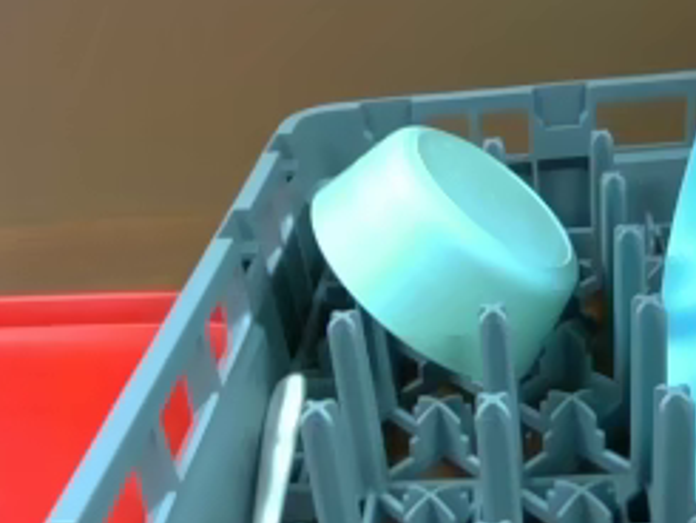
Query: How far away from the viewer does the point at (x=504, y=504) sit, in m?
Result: Depth: 0.32m.
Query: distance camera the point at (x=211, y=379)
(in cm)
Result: The camera is 34cm from the point at (x=211, y=379).
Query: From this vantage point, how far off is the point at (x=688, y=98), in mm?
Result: About 478mm.
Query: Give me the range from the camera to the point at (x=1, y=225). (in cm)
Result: Somewhere near 70cm.
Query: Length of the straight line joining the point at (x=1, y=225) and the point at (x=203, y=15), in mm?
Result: Around 229mm.
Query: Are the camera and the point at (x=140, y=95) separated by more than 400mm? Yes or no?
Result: Yes.
